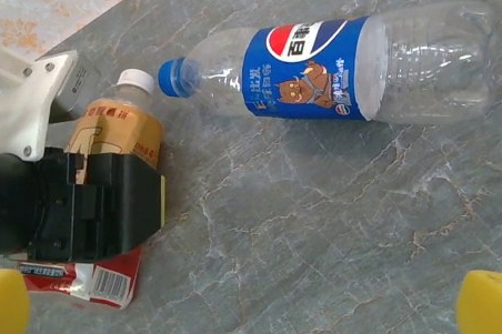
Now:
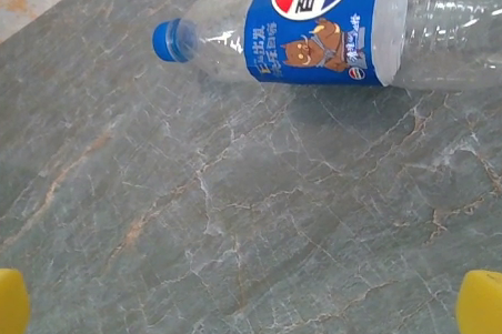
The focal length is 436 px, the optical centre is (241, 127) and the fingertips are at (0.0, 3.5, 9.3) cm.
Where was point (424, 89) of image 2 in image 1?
[403, 123]
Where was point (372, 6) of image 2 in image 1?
[354, 51]
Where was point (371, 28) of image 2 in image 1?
[354, 70]
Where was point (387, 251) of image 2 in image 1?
[372, 270]
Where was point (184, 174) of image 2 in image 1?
[188, 201]
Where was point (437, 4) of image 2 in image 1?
[413, 49]
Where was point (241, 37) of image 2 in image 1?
[239, 76]
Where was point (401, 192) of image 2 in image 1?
[384, 216]
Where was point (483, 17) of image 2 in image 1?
[453, 60]
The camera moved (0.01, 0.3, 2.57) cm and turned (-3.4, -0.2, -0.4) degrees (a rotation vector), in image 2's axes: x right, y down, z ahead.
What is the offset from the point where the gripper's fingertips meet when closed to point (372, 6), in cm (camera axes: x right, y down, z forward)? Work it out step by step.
Same point in image 1: (354, 51)
Lens distortion: small
With the camera's turn undone = (354, 51) rotated by (3.4, 0.2, 0.4) degrees = (358, 25)
Shift in y = 25 − 6 = 19 px
Pixels from centre = 25 − 127 = -102 px
Depth = (focal length × move down − pixels from centre × move ahead) ÷ shift = (436 × 0.3 − (-102) × 2.57) ÷ 19 = (130.8 − (-262.14)) ÷ 19 = 392.94 ÷ 19 = 20.7 cm
Right of the camera = (x − centre x) × depth ÷ focal length = (372 − 241) × 20.7 ÷ 436 = 6.2 cm
Down from the camera = (y − centre y) × depth ÷ focal length = (6 − 127) × 20.7 ÷ 436 = -5.7 cm
Offset = (right, down, depth) − fingertips = (6.2, -5.7, 20.7) − (0.0, 3.5, 9.3) = (6.2, -9.2, 11.4) cm
Between the fingers? no
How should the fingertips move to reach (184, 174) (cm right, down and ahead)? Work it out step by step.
Same point in image 1: (188, 201)
Lens distortion: small
With the camera's turn undone = (188, 201) rotated by (3.4, 0.2, 0.4) degrees = (190, 174)
Shift in x = 190 − 184 = 6 px, too small to triangulate
Estimated depth ≈ 29.5 cm
Right of the camera = (x − centre x) × depth ÷ focal length = (184 − 241) × 29.5 ÷ 436 = -3.9 cm
Down from the camera = (y − centre y) × depth ÷ focal length = (174 − 127) × 29.5 ÷ 436 = 3.2 cm
Offset = (right, down, depth) − fingertips = (-3.9, 3.2, 29.5) − (0.0, 3.5, 9.3) = (-3.9, -0.3, 20.2) cm
Between the fingers? no
